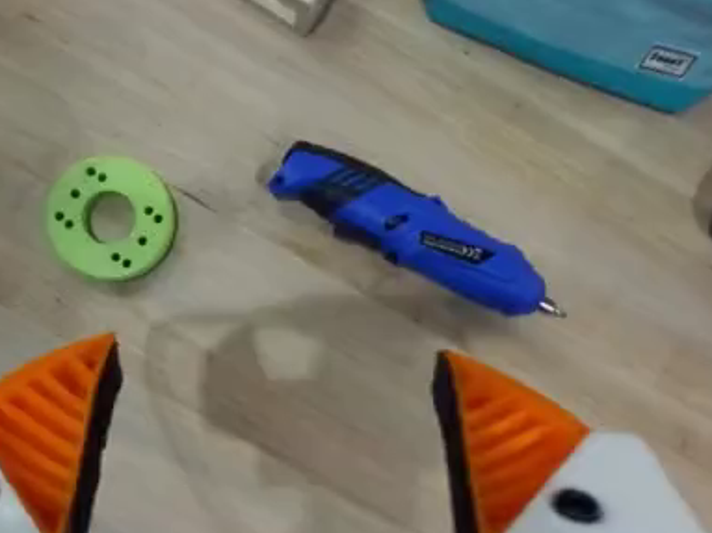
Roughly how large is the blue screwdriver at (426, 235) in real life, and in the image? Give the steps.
Physical size ≈ 19.8 cm
Edge pixels: (281, 166), (545, 292)
Apparent size = √((545 - 281)² + (292 - 166)²) = 293 px
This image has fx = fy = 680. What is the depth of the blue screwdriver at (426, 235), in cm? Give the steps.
Distance = focal length × physical size / apparent size = 680 × 19.8 / 293 = 46.0 cm
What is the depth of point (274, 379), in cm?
49.9
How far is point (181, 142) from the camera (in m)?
0.50
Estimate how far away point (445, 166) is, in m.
0.50
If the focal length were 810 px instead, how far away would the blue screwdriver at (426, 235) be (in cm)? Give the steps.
Distance = focal length × physical size / apparent size = 810 × 19.8 / 293 = 54.7 cm
